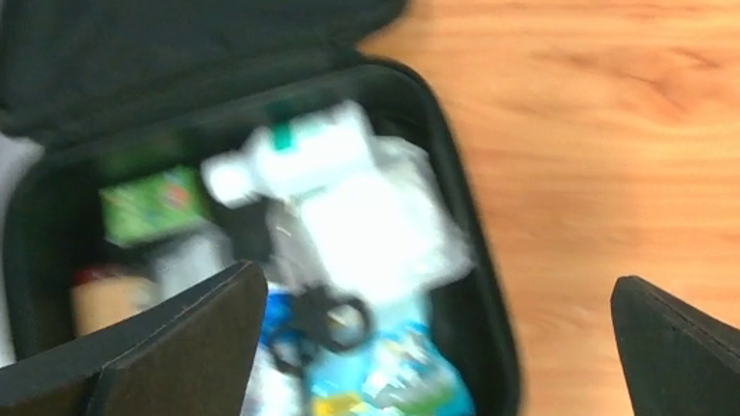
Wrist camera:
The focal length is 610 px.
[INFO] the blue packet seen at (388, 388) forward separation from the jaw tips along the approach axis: 6.5 centimeters.
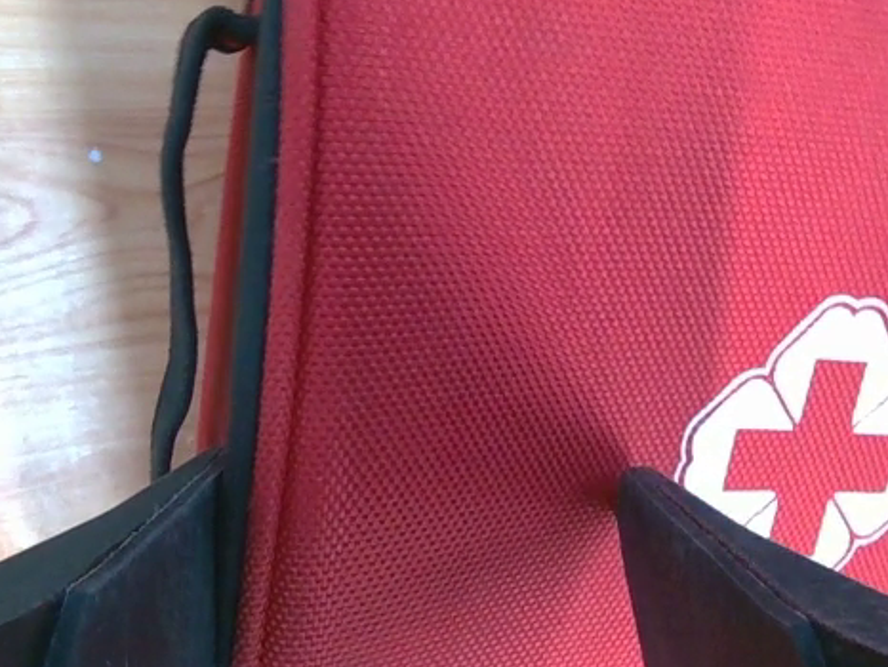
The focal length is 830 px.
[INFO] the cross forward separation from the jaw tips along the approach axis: 1.6 centimeters.
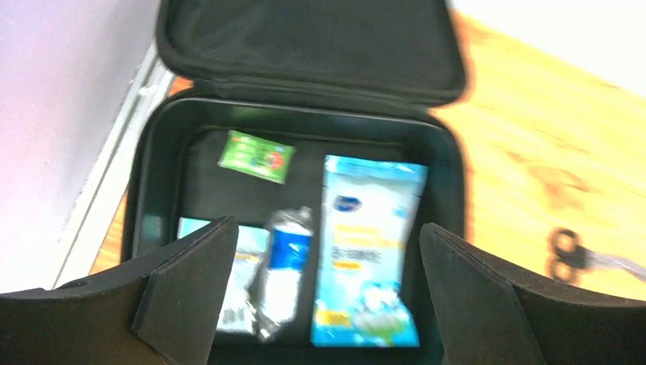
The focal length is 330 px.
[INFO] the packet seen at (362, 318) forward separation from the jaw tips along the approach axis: 1.8 centimeters.
